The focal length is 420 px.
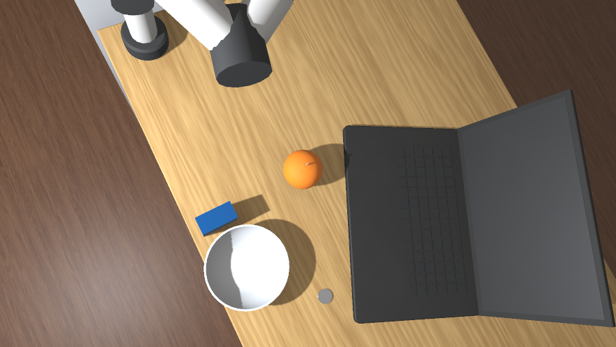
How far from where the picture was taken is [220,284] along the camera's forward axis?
66.4cm

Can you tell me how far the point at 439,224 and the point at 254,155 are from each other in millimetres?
353

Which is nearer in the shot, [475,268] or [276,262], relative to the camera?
[276,262]

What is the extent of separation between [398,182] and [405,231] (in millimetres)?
89

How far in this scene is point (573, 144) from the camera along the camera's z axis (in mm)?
632

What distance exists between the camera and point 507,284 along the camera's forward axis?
2.302 feet

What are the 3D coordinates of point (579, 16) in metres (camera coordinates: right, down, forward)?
(1.328, -0.767, 2.072)

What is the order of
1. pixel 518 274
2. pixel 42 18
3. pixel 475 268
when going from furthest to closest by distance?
1. pixel 42 18
2. pixel 475 268
3. pixel 518 274

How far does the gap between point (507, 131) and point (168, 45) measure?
1.976 ft

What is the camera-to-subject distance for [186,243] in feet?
4.809

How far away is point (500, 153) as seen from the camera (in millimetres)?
733

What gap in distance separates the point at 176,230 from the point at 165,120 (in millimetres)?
834

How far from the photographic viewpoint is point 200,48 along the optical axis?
756mm

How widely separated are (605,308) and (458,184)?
0.295m

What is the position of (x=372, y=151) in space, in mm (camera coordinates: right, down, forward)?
(116, -39, 768)

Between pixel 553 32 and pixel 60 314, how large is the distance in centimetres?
234.5

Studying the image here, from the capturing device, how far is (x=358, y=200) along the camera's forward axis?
0.743m

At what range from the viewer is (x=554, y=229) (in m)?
0.645

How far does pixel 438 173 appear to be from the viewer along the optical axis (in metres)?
0.785

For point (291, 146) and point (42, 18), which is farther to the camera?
point (42, 18)

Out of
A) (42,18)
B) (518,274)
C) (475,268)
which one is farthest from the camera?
(42,18)

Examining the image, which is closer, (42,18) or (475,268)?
(475,268)

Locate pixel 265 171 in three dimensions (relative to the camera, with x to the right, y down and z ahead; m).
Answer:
(-0.074, -0.003, 0.731)
